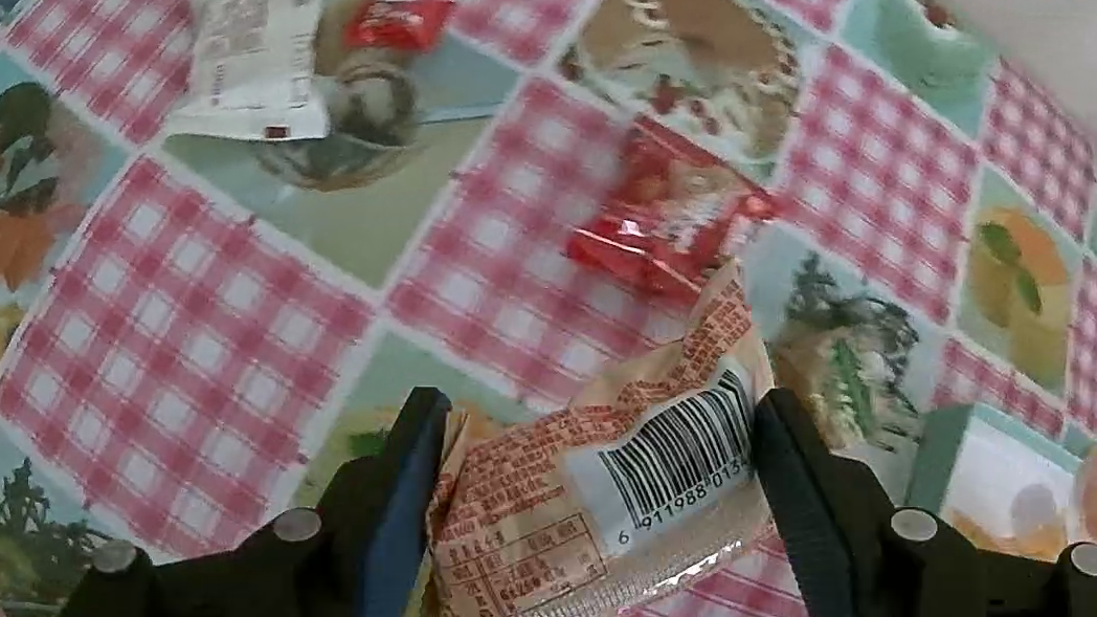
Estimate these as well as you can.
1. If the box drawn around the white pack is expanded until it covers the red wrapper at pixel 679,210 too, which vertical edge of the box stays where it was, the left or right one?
left
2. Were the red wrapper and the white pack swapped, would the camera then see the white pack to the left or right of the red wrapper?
right
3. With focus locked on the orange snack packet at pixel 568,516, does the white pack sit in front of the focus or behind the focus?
behind the focus
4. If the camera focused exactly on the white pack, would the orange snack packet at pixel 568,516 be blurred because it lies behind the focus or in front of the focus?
in front of the focus
